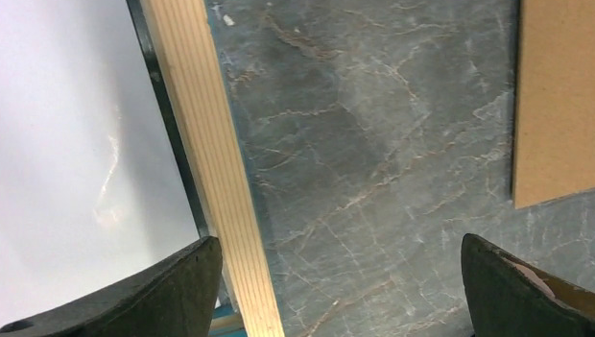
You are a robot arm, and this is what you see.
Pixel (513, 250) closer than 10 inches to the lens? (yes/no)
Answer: yes
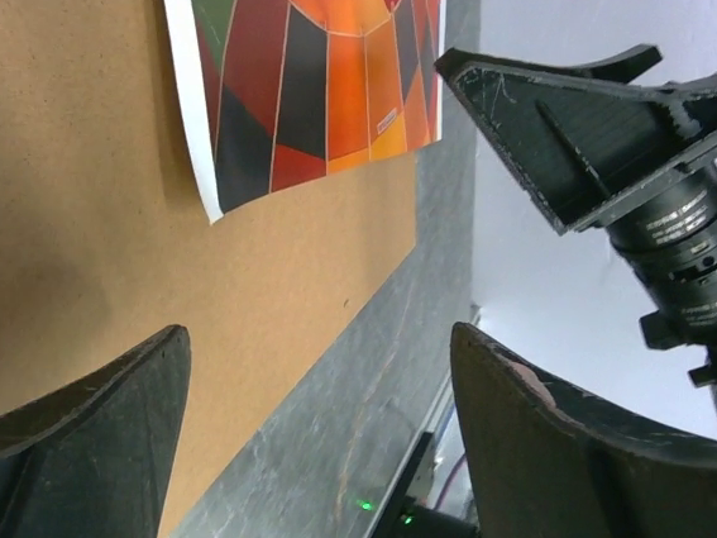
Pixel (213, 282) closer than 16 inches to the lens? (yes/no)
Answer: yes
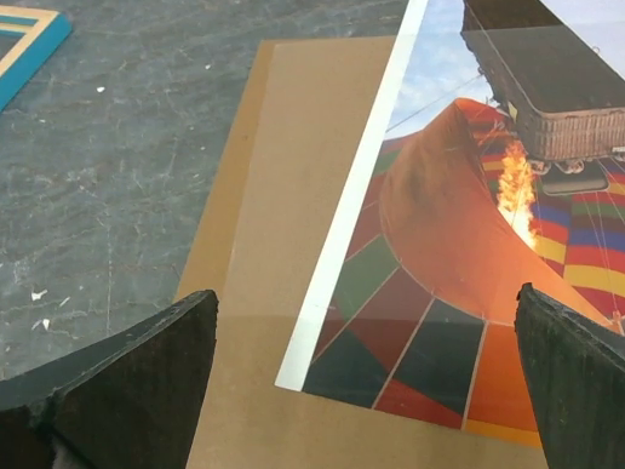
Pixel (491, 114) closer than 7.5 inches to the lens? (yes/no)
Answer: no
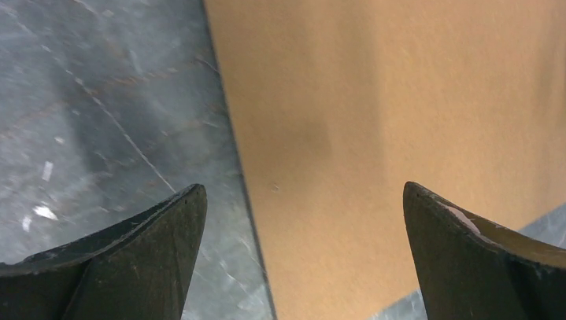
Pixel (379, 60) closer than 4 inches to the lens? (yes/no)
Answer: no
